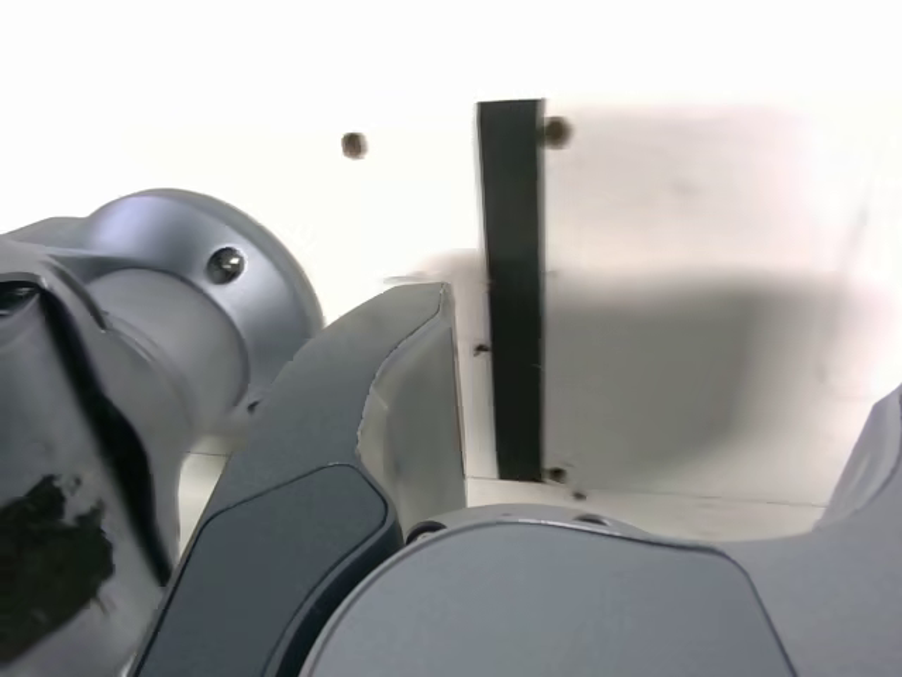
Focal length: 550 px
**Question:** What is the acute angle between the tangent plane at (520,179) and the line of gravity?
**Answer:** Around 90 degrees.

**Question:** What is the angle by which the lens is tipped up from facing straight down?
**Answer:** Around 31 degrees.

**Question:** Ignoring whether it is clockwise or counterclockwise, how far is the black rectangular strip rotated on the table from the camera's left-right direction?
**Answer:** Around 85 degrees.

